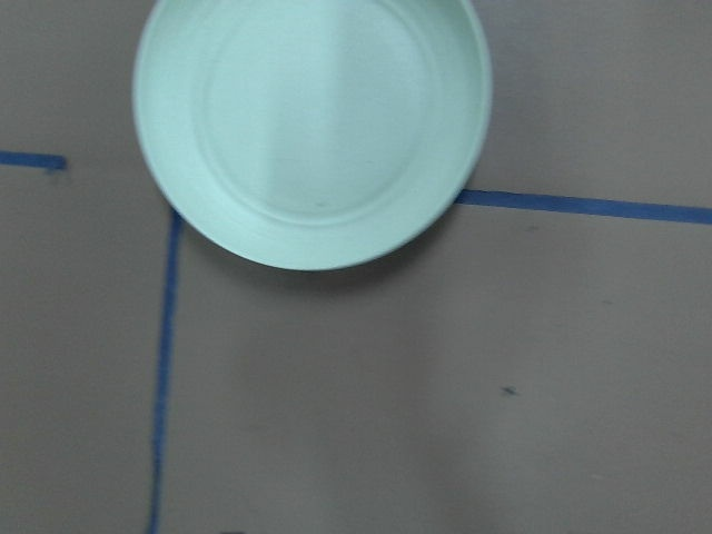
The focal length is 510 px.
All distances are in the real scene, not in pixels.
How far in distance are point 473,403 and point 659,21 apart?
276mm

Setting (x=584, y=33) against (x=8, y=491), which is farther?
(x=8, y=491)

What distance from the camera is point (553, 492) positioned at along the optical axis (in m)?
0.34

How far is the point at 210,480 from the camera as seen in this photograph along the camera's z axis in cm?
36.4

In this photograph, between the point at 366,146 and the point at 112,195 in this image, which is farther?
the point at 112,195

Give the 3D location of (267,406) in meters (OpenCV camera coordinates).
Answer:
(-0.063, 0.099, 0.359)

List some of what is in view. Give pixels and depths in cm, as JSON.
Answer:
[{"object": "green plate", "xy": [312, 122], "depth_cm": 34.9}]

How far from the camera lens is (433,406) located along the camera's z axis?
347mm

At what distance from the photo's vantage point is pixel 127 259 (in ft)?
1.22

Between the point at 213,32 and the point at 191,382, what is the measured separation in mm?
243

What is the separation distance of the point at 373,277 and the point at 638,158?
0.19 metres

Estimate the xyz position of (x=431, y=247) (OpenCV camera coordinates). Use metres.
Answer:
(0.050, -0.012, 0.347)

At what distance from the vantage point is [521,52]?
0.34 metres

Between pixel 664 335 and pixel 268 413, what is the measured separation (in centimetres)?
26.7

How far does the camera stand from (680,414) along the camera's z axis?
0.33 meters

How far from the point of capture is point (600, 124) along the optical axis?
33.4cm

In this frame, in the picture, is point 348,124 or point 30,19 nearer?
point 348,124

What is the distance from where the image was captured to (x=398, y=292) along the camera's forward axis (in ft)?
1.15
